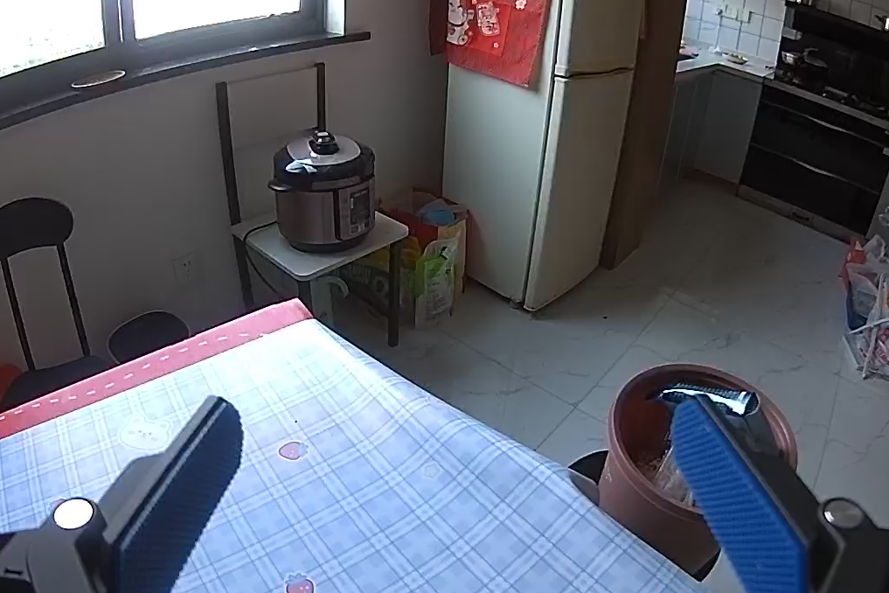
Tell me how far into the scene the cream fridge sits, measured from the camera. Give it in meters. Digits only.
1.71
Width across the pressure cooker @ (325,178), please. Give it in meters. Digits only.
0.27
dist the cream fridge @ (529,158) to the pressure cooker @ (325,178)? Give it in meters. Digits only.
0.70
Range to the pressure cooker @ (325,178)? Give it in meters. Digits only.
1.31
